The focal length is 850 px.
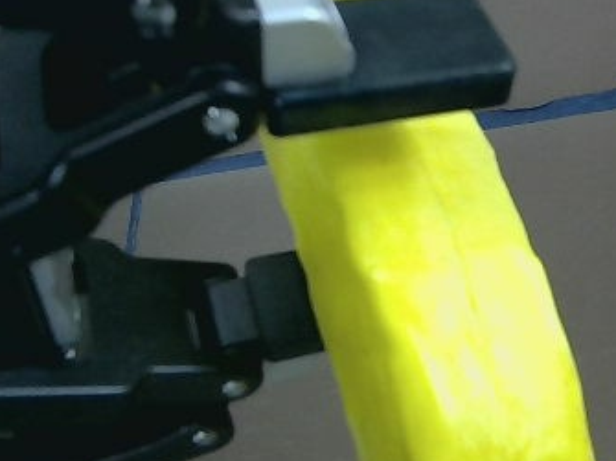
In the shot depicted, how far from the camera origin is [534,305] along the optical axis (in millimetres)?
138

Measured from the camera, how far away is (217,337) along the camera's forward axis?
0.196m

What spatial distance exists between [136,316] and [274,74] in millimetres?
82

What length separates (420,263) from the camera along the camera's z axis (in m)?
0.140

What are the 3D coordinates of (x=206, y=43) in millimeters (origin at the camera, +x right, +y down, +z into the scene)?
(-15, -28, 130)

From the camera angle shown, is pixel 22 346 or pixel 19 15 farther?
pixel 22 346

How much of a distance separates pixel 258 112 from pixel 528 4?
32.8 centimetres

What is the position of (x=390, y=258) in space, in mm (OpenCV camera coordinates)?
(14, 5, 141)

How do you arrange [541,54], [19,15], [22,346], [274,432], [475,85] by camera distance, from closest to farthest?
[19,15]
[475,85]
[22,346]
[541,54]
[274,432]

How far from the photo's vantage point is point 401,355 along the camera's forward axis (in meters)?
0.133

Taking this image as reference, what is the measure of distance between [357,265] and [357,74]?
0.104ft

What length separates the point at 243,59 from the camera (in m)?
0.133

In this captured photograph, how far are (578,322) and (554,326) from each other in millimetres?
253

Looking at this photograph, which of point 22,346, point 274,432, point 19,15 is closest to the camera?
point 19,15

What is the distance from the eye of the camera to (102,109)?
0.469 feet

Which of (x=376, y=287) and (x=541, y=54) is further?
(x=541, y=54)

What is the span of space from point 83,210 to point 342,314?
0.047 m

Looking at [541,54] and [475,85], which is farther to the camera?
[541,54]

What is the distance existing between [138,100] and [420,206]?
5.0cm

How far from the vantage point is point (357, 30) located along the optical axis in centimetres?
14.3

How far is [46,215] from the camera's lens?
0.475 ft

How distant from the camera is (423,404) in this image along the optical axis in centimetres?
13.0

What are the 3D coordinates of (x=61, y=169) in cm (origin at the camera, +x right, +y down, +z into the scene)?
(-3.9, -1.0, 14.1)
